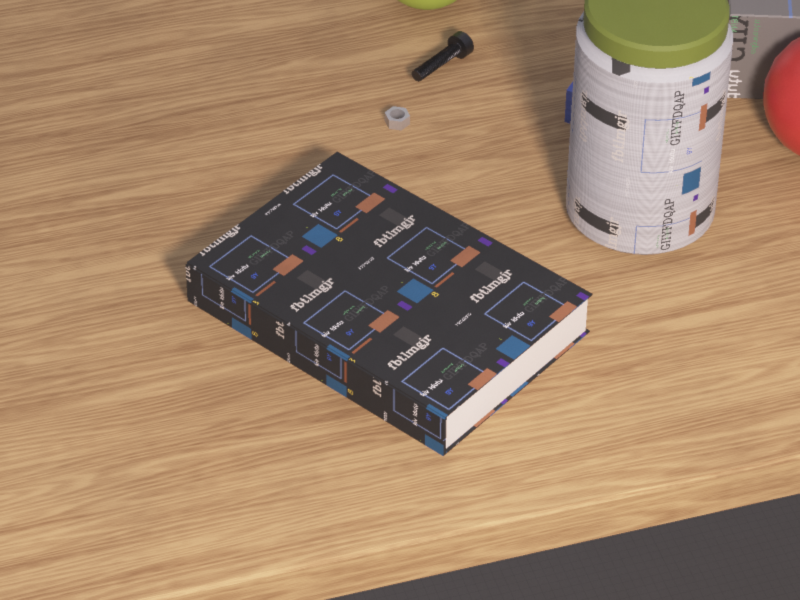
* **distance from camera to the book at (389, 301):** 5 ft
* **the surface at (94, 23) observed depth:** 6 ft
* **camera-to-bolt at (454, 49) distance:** 6 ft
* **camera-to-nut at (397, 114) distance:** 6 ft
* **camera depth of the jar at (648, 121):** 5 ft
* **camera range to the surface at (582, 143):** 5 ft
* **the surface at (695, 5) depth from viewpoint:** 5 ft
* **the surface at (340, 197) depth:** 5 ft
